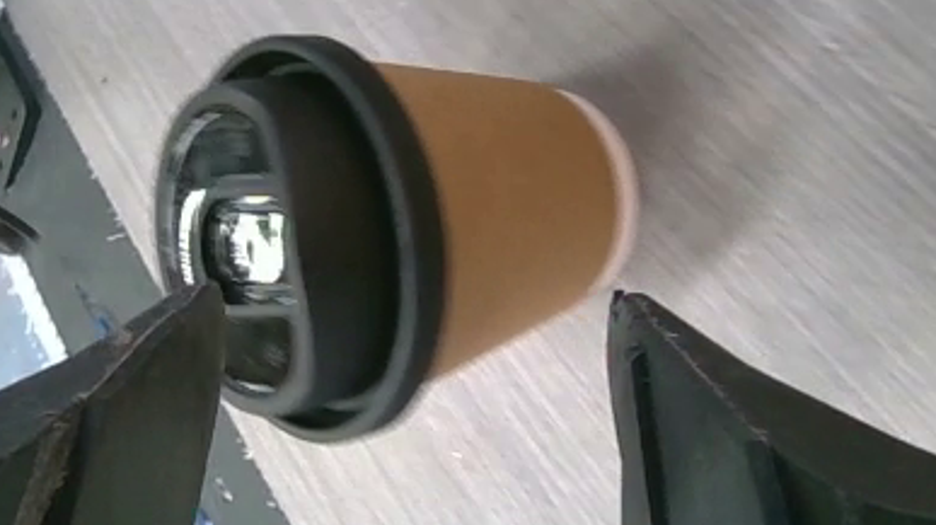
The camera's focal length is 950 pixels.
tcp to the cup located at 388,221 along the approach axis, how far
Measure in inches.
about 1.1 inches
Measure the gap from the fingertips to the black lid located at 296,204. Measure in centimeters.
about 3.5 centimeters
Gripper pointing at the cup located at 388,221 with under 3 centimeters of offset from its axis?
yes
